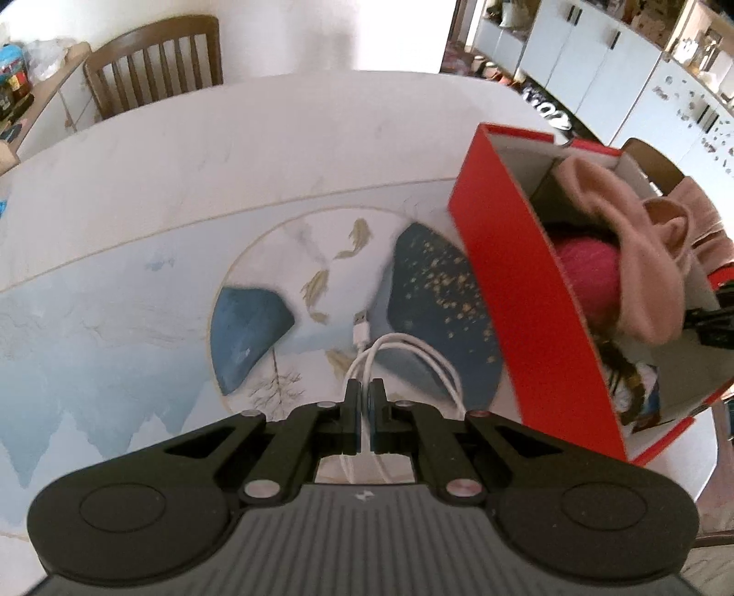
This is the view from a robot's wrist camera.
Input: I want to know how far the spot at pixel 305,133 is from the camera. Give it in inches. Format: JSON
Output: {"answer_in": 15.0}
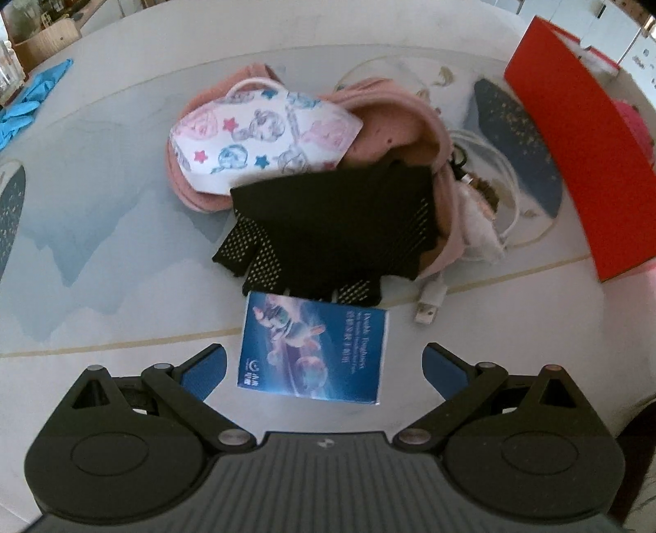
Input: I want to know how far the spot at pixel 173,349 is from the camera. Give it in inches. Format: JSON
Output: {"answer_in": 6.9}
